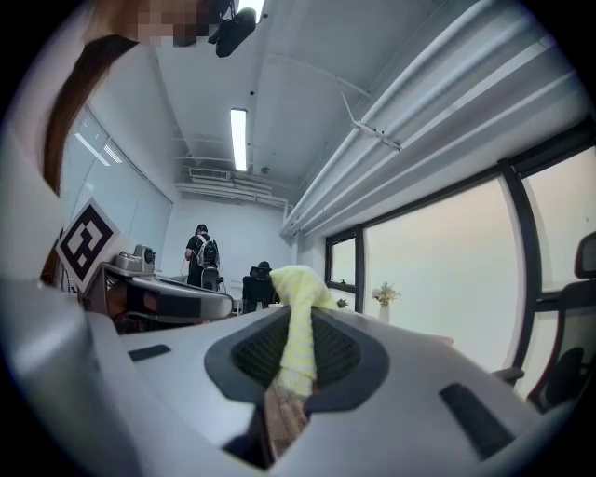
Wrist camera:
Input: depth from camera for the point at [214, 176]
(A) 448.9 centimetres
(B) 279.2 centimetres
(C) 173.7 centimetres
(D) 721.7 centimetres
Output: (B) 279.2 centimetres
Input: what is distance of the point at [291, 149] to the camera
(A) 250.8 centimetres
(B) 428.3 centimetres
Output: (A) 250.8 centimetres
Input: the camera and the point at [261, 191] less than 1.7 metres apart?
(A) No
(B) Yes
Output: (A) No
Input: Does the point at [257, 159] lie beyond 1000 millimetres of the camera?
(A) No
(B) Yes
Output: (B) Yes
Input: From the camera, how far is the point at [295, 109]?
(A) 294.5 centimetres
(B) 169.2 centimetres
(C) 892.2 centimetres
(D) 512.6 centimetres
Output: (B) 169.2 centimetres
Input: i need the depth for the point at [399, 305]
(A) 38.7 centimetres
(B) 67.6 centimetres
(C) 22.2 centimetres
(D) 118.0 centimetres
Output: (D) 118.0 centimetres
